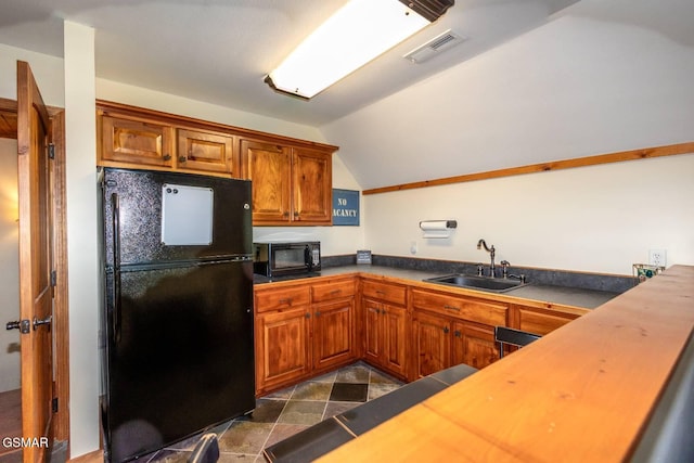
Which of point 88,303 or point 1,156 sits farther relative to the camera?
point 1,156

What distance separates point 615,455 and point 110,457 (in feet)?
7.47

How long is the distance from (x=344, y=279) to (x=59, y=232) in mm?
2080

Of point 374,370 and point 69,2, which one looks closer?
point 69,2

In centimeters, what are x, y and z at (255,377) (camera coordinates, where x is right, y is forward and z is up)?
(-67, 227, -107)

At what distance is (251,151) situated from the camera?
2639 millimetres

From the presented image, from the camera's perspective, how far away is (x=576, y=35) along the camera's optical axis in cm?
162

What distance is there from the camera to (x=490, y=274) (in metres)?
2.60

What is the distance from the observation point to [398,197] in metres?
3.41

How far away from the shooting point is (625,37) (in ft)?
5.05

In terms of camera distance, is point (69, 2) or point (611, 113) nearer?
point (69, 2)

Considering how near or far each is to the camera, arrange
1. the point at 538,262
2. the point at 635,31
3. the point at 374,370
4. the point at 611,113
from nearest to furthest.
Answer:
the point at 635,31
the point at 611,113
the point at 538,262
the point at 374,370

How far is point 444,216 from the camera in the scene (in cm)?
299

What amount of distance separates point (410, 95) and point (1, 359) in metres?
3.95

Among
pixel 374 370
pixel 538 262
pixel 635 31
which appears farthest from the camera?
pixel 374 370

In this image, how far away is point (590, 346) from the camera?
2.22 feet

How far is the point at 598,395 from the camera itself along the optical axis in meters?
0.49

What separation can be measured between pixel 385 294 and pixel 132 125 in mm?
2299

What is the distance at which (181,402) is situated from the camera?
1.89 metres

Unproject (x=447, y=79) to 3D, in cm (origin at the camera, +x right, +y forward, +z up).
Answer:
(71, 220, 107)

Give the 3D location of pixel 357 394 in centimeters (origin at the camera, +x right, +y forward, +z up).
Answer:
(8, 248, -130)

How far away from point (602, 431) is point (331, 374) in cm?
264

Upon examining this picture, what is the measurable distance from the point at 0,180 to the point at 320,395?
3.15m
